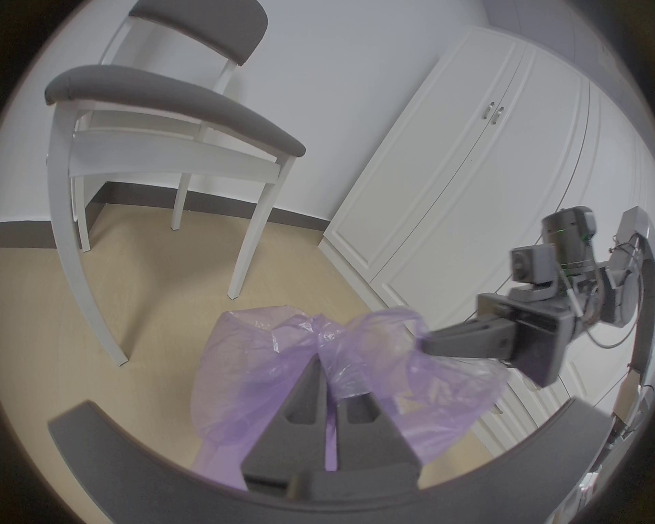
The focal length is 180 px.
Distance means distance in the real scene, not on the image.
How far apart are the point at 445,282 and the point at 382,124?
99.6 cm

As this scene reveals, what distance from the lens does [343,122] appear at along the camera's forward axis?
0.78 m

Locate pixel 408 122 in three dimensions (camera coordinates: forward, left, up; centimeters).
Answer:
(66.0, -39.2, 67.3)

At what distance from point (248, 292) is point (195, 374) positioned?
11.45 inches

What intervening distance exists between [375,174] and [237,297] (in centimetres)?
79.9

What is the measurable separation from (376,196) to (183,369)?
92.5cm

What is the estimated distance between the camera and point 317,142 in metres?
0.80

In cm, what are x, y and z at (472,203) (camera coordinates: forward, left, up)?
(52.5, -54.8, 22.2)

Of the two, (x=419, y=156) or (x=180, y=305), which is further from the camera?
(x=419, y=156)

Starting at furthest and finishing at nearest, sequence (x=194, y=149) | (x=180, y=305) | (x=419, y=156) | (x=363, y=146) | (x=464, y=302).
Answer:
(x=363, y=146) > (x=419, y=156) > (x=464, y=302) > (x=180, y=305) > (x=194, y=149)

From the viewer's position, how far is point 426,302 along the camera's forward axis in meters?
0.65

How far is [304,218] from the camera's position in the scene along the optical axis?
112.8cm

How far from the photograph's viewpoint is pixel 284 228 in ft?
3.36

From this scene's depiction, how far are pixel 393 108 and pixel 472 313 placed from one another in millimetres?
1205

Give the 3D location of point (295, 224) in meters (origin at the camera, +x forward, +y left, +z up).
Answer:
(1.120, 0.202, 0.246)

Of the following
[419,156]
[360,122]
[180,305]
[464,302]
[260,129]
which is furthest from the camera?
[360,122]

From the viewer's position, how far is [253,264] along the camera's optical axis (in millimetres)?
645

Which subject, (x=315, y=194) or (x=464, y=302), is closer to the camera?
(x=464, y=302)

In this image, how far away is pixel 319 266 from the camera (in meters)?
0.90

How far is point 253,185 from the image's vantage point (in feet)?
2.55

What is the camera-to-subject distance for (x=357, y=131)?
865 mm

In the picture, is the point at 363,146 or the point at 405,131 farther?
the point at 363,146

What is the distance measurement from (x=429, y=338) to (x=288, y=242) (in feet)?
2.88
